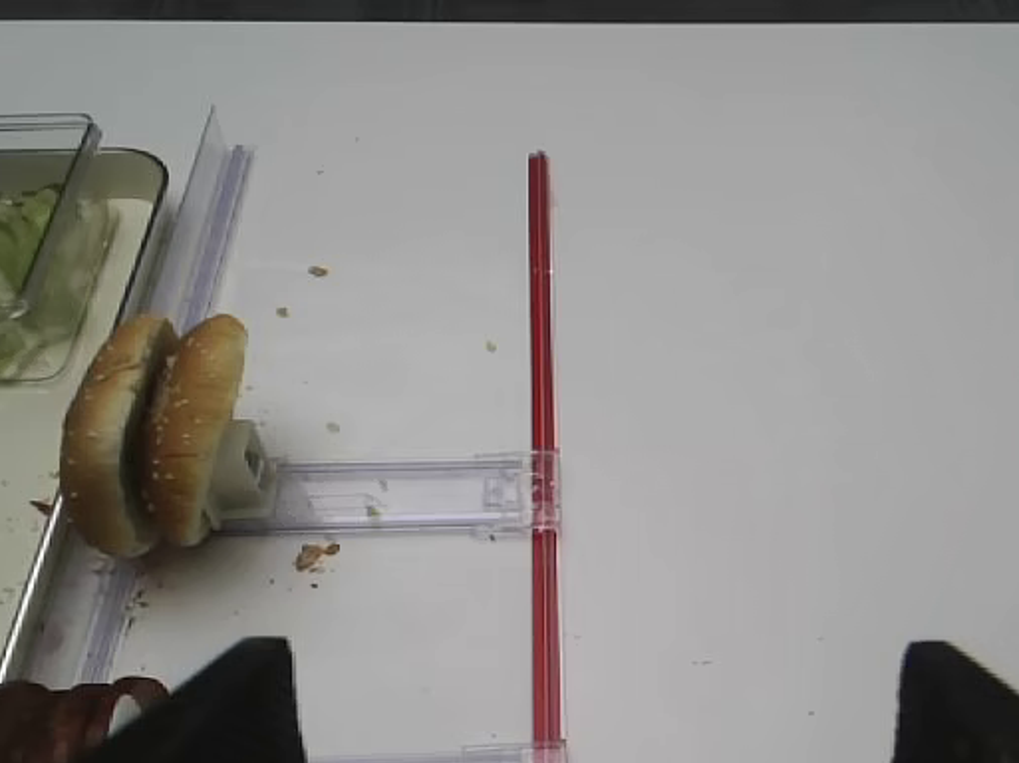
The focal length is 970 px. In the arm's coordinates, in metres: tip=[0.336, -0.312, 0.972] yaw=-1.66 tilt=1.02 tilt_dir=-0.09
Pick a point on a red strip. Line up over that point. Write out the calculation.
Red strip: at (539, 539)
Going straight down, the gripper lands: below the picture
Error right in the picture ≈ -0.023 m
Error up in the picture ≈ 0.163 m
Picture right, in the arm's axes = (cos(yaw), sin(yaw)) = (cos(-1.66), sin(-1.66)) = (-0.089, -0.996)
Picture up, in the arm's axes = (-sin(yaw), cos(yaw)) = (0.996, -0.089)
Move = error right · picture right + error up · picture up = -0.023 · (-0.089, -0.996) + 0.163 · (0.996, -0.089) = (0.164, 0.008) m
New position = tip + move = (0.336, -0.312) + (0.164, 0.008) = (0.500, -0.304) m
Length of the move = √(0.164² + 0.008²) = 0.164 m
Lined up before moving (within 0.02 m)? 0.164 ≥ 0.02, so no
